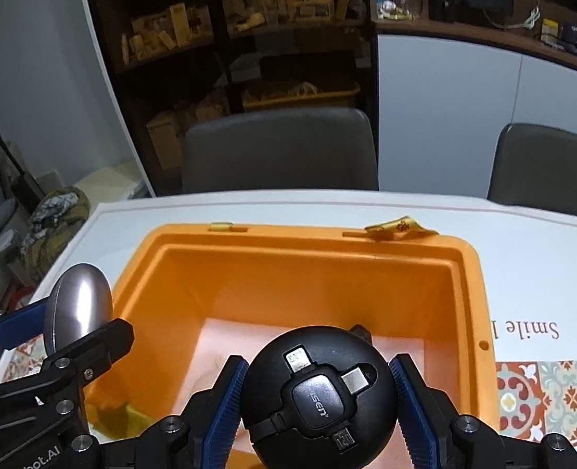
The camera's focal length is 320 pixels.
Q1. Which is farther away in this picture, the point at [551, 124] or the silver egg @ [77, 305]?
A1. point at [551, 124]

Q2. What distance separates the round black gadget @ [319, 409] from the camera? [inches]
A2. 3.4

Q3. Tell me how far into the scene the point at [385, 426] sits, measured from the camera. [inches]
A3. 3.4

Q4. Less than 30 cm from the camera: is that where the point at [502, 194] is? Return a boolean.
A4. False

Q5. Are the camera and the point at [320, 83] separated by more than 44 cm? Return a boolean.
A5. True

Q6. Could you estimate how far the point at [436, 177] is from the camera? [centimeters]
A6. 88.1

